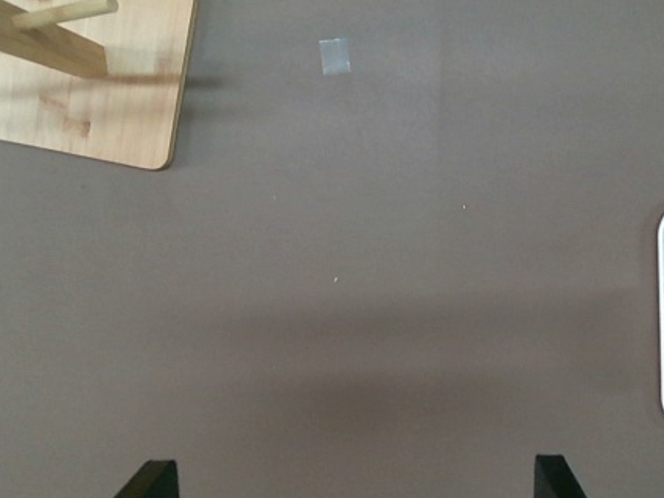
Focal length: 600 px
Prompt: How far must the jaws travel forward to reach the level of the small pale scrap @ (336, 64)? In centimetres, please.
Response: Something like 37.5 centimetres.

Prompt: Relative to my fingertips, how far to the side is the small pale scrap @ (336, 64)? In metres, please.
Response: Estimate: 0.044 metres to the left.

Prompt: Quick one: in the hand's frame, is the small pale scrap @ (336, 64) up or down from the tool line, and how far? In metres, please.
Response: You'd move 0.185 metres up.

